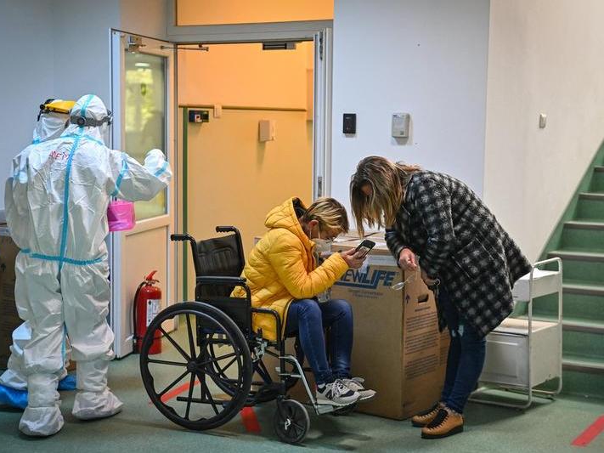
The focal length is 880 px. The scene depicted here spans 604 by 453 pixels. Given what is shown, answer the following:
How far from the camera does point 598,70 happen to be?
20.5ft

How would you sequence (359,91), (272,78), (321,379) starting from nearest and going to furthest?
(321,379)
(359,91)
(272,78)

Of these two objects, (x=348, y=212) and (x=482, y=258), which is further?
(x=348, y=212)

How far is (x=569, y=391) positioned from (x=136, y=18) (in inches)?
128

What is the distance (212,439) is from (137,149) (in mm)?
2173

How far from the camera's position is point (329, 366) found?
154 inches

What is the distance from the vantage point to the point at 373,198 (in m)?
3.75

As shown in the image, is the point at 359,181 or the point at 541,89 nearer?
the point at 359,181

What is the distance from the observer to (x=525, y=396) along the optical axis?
4.61 metres

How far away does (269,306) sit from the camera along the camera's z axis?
3.87 meters

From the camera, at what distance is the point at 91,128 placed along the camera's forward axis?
407cm

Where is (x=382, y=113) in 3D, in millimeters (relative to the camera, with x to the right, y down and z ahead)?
(442, -619, 4842)

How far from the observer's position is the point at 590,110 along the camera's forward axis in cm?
616

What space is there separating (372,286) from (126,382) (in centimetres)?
151

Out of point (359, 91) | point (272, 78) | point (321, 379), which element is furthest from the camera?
point (272, 78)

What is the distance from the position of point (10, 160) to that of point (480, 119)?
9.36 ft

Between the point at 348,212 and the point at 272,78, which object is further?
the point at 272,78

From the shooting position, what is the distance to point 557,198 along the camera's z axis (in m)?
5.64

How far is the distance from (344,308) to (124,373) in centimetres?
160

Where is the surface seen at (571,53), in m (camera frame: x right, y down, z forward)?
(1.75, -1.13, 5.74)

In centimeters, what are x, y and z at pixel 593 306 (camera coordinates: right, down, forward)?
(167, 46, 507)

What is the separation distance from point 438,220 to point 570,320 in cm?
171

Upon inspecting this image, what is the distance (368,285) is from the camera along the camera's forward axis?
4.18m
